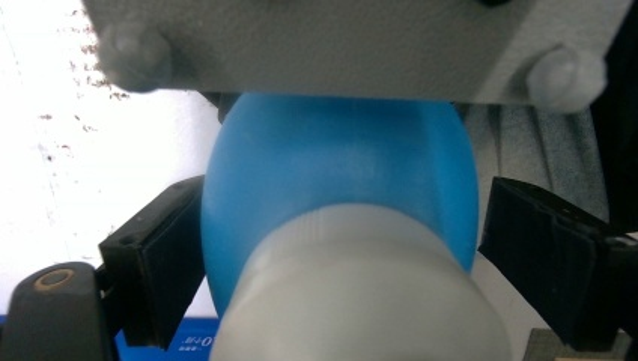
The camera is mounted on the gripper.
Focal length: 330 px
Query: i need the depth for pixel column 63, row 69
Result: around 229 millimeters
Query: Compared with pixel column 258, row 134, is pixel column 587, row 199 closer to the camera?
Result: no
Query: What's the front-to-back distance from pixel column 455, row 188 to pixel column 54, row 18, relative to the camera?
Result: around 144 millimeters
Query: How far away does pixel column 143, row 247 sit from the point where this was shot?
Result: around 67 millimeters
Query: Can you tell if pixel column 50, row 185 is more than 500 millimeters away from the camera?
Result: no
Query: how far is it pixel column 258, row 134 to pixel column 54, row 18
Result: around 242 millimeters
